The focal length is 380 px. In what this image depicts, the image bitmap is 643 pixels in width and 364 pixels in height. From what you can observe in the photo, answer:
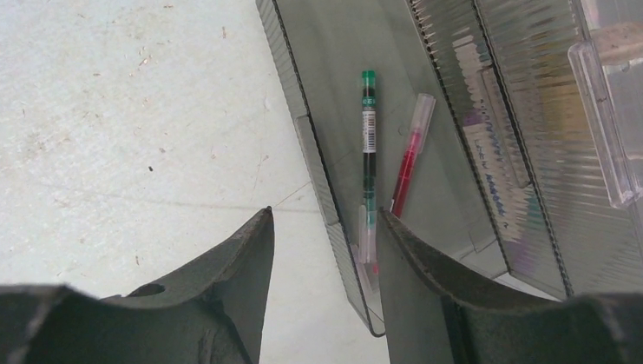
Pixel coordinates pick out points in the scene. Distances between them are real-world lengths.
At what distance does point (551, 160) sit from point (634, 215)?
0.041 metres

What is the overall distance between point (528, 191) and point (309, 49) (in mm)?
171

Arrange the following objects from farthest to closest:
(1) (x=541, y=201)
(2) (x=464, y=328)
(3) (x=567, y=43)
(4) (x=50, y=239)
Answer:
(4) (x=50, y=239) → (1) (x=541, y=201) → (3) (x=567, y=43) → (2) (x=464, y=328)

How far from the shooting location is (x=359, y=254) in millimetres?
291

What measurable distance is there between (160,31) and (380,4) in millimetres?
157

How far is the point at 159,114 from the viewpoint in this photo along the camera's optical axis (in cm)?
24.7

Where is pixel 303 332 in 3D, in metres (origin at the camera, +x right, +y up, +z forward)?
(-0.014, -0.116, 0.292)

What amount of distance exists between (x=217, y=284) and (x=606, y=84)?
0.154m

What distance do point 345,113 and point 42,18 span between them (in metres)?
0.199

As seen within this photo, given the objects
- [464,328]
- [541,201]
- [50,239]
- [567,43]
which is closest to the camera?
[464,328]

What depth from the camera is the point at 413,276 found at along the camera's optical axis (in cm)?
8.5

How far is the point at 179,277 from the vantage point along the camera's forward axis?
8.3 centimetres

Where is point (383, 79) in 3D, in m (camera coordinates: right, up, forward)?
(0.048, 0.078, 0.282)

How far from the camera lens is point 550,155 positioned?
17.9 cm

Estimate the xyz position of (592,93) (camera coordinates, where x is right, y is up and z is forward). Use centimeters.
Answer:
(10.3, 3.4, 13.8)

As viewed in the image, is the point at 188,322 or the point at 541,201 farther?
the point at 541,201

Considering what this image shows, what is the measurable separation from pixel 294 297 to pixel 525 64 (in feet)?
0.712

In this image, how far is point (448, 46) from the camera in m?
0.213

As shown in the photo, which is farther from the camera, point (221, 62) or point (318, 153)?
point (221, 62)

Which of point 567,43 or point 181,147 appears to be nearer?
point 567,43

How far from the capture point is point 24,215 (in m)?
0.234

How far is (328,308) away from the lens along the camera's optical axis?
295 millimetres

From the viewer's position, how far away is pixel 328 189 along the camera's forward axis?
0.765 feet
